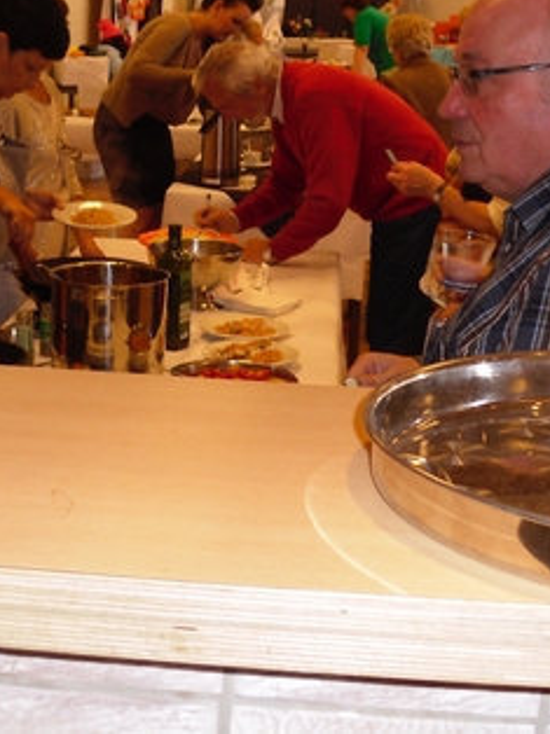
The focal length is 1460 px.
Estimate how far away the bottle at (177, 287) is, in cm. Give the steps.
Opposite edges: (173, 224), (177, 350)
Physical size ≈ 28.8 cm
Size in the image = √((177 − 173)² + (350 − 224)²) = 126 px
Distance from the camera = focal length × physical size ÷ size in the image = 1460 × 28.8 ÷ 126 = 333.7 cm
